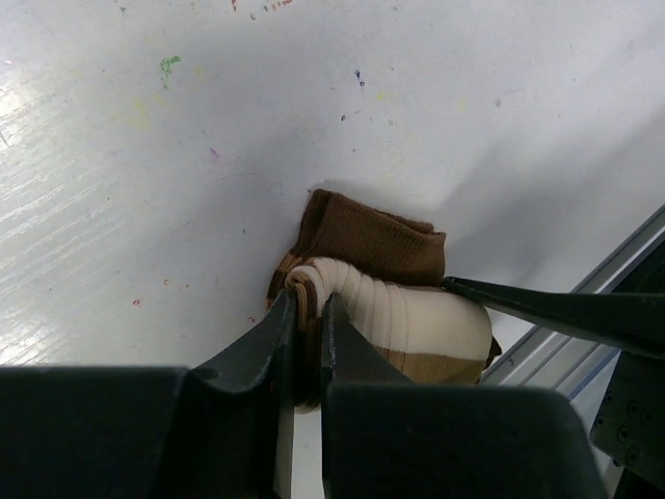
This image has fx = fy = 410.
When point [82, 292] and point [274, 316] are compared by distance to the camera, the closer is point [274, 316].
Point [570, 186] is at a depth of 22.8 centimeters.
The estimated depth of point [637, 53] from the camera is 22.1 centimeters.
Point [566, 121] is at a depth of 21.2 centimeters.
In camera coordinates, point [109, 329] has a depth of 14.0 centimeters.
